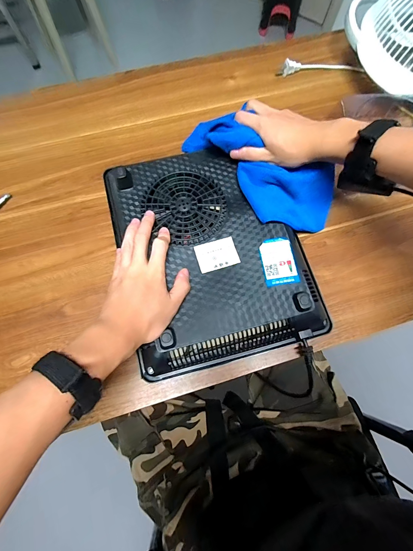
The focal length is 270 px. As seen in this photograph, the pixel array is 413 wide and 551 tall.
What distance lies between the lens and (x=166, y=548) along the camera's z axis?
453 mm

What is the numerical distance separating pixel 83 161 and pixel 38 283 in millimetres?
225

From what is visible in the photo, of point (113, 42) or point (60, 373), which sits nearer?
point (60, 373)

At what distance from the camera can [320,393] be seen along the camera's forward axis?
0.52 m

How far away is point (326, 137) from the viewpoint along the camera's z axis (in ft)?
1.09

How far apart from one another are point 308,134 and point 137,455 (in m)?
0.61

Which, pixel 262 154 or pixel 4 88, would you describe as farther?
pixel 4 88

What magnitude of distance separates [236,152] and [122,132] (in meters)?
0.23

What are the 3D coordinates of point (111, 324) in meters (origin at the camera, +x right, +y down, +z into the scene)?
(-0.104, 0.054, 0.292)

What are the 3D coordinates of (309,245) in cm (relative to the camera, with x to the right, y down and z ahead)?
(16.6, -4.9, 42.8)

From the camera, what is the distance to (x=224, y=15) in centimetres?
193.1

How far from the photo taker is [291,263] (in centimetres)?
36.1

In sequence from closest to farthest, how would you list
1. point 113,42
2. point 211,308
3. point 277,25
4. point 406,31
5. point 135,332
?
1. point 135,332
2. point 211,308
3. point 406,31
4. point 277,25
5. point 113,42

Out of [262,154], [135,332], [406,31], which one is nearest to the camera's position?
[135,332]

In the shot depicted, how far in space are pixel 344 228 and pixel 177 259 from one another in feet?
0.92

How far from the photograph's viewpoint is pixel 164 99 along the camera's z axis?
20.19 inches

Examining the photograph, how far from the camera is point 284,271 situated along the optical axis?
358mm

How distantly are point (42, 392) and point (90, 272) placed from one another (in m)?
0.22

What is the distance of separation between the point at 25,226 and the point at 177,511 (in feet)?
1.79

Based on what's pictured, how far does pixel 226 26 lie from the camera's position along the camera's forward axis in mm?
1971

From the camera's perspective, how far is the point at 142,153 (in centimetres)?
47.1

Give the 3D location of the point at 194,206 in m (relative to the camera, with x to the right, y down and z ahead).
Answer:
(-0.017, -0.101, 0.387)

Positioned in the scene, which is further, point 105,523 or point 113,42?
point 113,42
